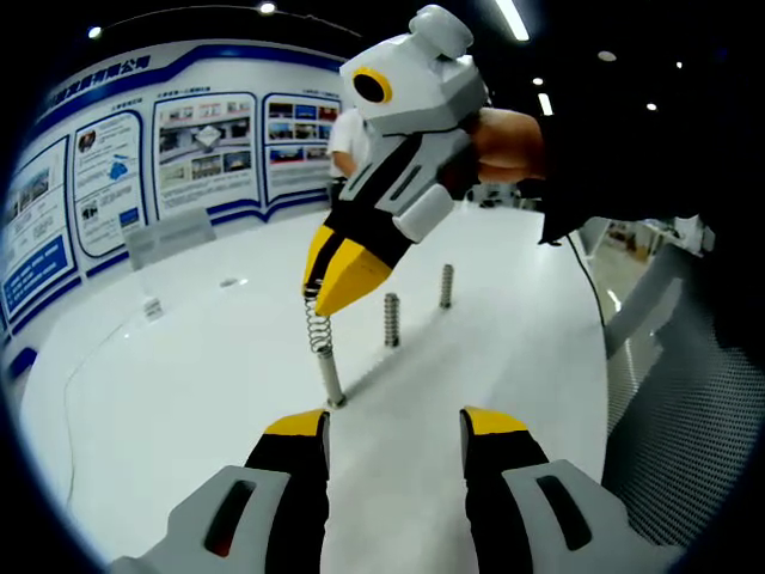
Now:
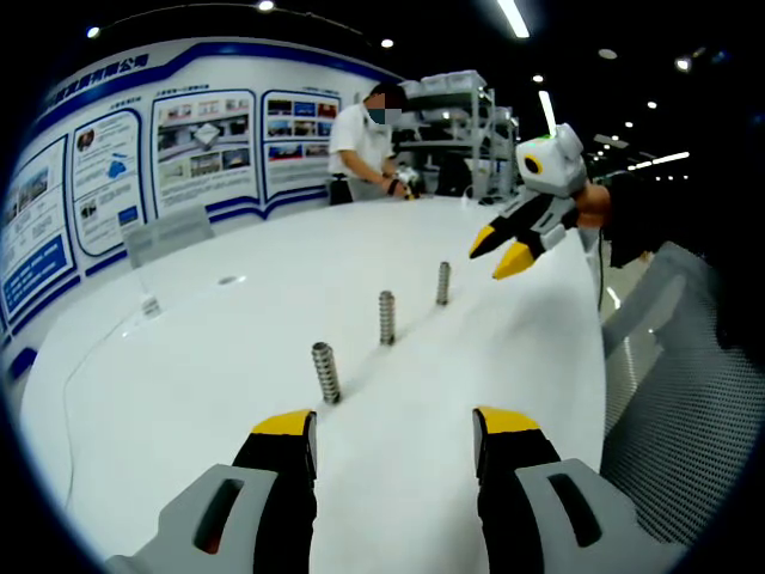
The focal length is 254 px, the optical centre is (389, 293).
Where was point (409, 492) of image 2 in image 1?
[414, 494]
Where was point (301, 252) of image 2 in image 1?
[304, 255]
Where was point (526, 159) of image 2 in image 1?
moved
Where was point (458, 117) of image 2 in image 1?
hidden
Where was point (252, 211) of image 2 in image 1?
[254, 213]
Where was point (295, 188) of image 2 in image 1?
[297, 191]
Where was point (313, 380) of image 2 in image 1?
[317, 383]
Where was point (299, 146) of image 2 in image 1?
[300, 149]
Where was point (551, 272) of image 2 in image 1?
[553, 274]
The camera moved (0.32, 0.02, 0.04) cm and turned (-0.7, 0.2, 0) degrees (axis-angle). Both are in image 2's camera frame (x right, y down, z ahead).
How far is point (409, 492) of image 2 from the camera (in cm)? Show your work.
Match in image 1: (414, 494)
Lens distortion: too large to triangulate
Estimated depth ≈ 12.5 cm
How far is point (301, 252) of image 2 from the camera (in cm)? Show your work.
Match in image 1: (304, 255)
Lens distortion: small
Without the rotation = (304, 255) rotated by (0.7, -0.2, 0) degrees = (303, 252)
Shift in x = 303 − 301 = 2 px, too small to triangulate
Estimated depth ≈ 55.1 cm
